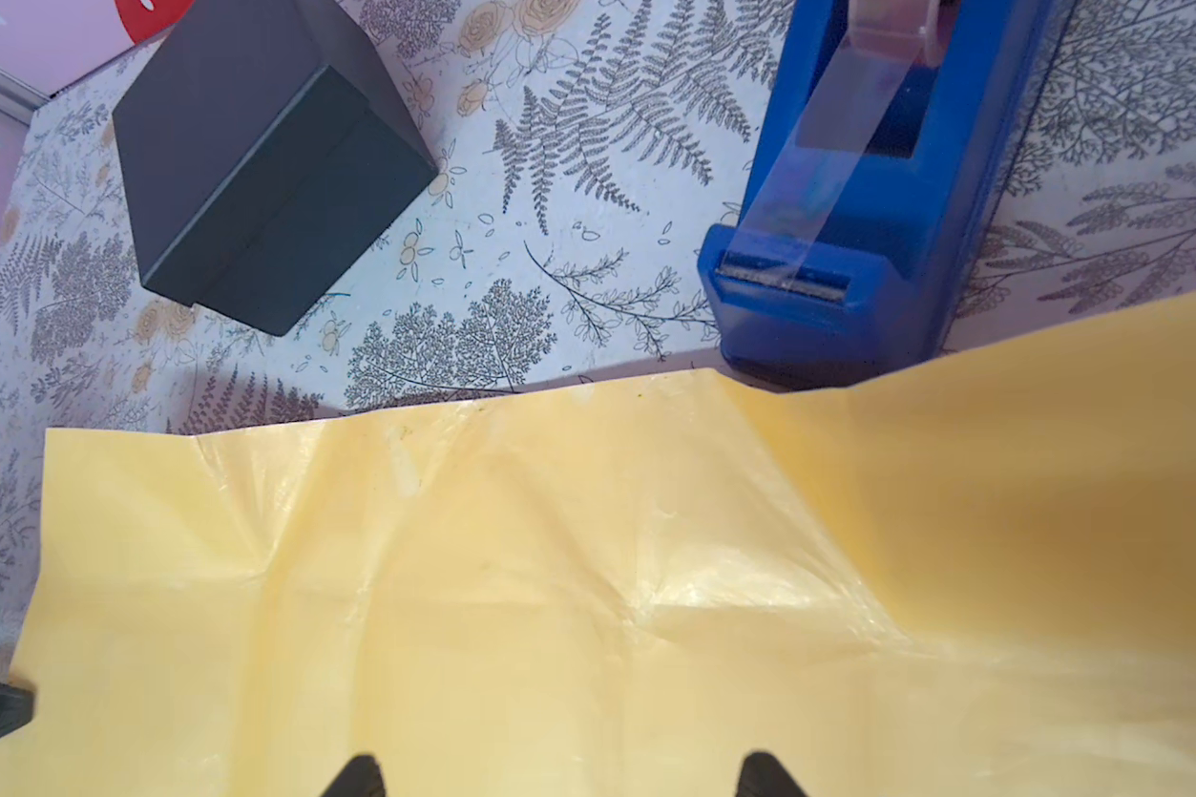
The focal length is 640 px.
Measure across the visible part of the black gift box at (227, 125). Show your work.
True span ≈ 14.5 cm
Edges: (154, 56), (361, 252)
Apparent span = sqrt((361 - 154)^2 + (252 - 56)^2) = 285 px
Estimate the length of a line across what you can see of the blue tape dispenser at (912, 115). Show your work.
True span ≈ 6.3 cm
Edges: (779, 67), (1013, 151)
Apparent span = sqrt((1013 - 779)^2 + (151 - 67)^2) = 249 px
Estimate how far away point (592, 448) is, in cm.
23.6
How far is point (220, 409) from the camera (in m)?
0.375
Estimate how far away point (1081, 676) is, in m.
0.161
